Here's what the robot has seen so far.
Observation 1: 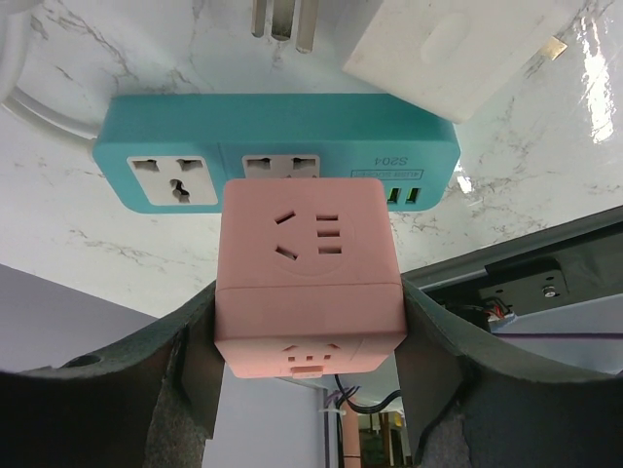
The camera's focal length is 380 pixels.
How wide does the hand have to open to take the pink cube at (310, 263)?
My estimate is 5.7 centimeters.
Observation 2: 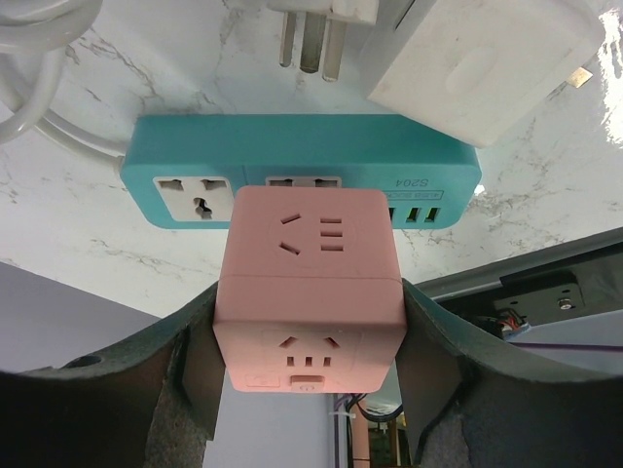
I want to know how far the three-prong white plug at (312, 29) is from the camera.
Somewhere near 11.1 centimeters.
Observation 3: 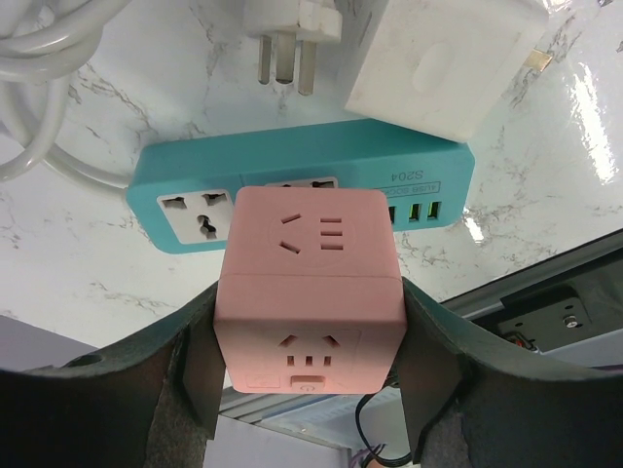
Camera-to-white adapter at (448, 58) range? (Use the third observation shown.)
That's 13.1 centimeters.
